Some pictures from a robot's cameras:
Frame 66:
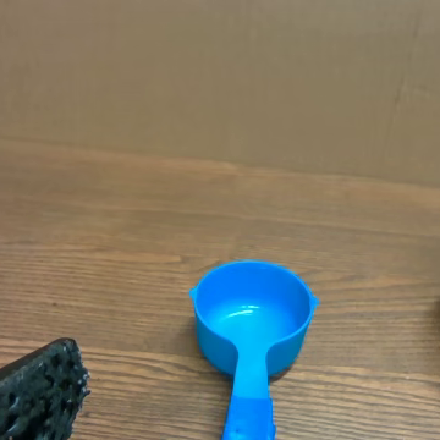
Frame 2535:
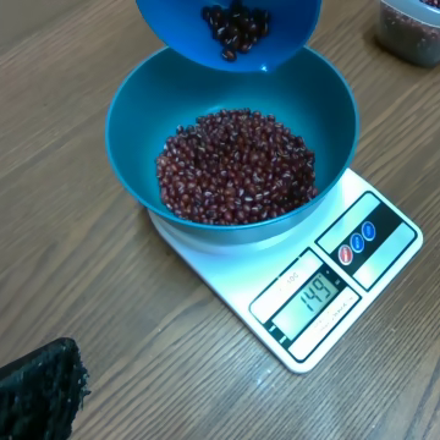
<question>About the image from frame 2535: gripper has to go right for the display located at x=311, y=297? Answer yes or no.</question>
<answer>yes</answer>
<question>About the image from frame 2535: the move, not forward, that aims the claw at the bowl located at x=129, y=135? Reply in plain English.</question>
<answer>Needs 10.5 cm to the left and 0.3 cm up to point at the bowl located at x=129, y=135.</answer>
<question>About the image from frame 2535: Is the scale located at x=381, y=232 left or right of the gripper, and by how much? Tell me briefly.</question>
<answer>Should be 8.3 cm to the right.</answer>
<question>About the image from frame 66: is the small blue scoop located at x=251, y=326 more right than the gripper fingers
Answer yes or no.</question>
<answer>no</answer>
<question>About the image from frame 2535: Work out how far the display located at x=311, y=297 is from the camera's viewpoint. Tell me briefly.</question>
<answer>Looks like 29.6 cm.</answer>
